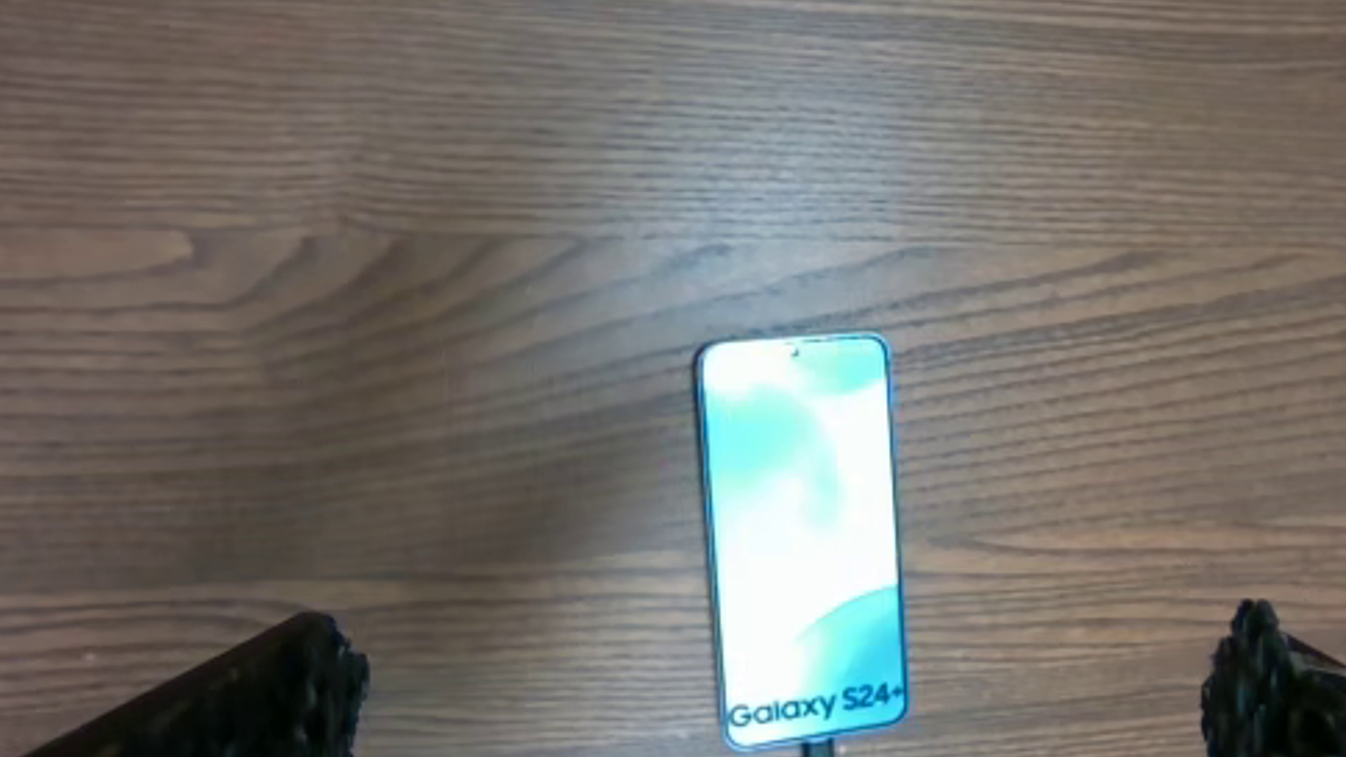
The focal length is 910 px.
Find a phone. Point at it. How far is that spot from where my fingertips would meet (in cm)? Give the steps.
Where the fingertips would meet: pixel (786, 666), depth ≈ 9.5 cm
Phone: pixel (791, 660), depth ≈ 35.1 cm
Forward = object depth − fingertip depth = 35.1 − 9.5 = 25.6 cm
Right of the fingertips ≈ -0.1 cm
Down from the fingertips ≈ 8.8 cm
Distance = √(forward² + right² + down²) = √(25.6² + (-0.1)² + 8.8²) = 27.1 cm
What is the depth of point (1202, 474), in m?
0.398
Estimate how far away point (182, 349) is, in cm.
30.9
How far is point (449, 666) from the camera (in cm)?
33.2
